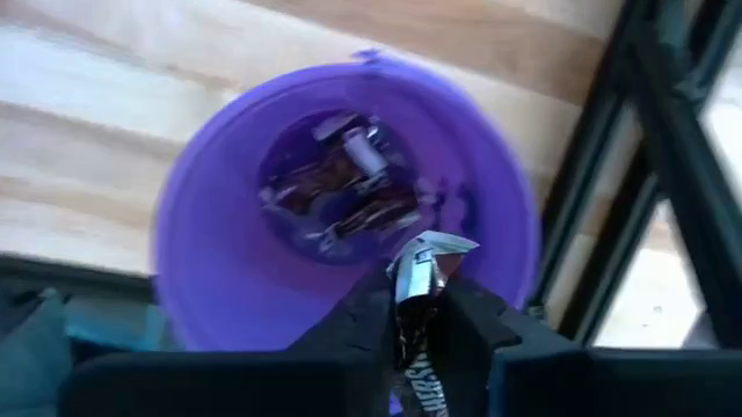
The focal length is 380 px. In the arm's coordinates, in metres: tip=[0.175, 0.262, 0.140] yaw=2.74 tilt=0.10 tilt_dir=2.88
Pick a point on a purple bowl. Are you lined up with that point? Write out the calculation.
Purple bowl: at (347, 209)
Spot straight below the gripper: (375, 171)
Gap right in the image ~ -0.017 m
Gap up in the image ~ -0.024 m
Image right, in the arm's axes = (cos(yaw), sin(yaw)) = (cos(2.74), sin(2.74)) = (-0.920, 0.391)
Image up, in the arm's axes = (-sin(yaw), cos(yaw)) = (-0.391, -0.920)
Move = gap right * image right + gap up * image up = -0.017 * (-0.920, 0.391) + (-0.024) * (-0.391, -0.920) = (0.025, 0.015) m
New position = tip + move = (0.175, 0.262) + (0.025, 0.015) = (0.200, 0.277) m
Distance to move = sqrt(0.025**2 + 0.015**2) = 0.029 m
Lined up (within 0.02 m)? 0.029 >= 0.02, so no
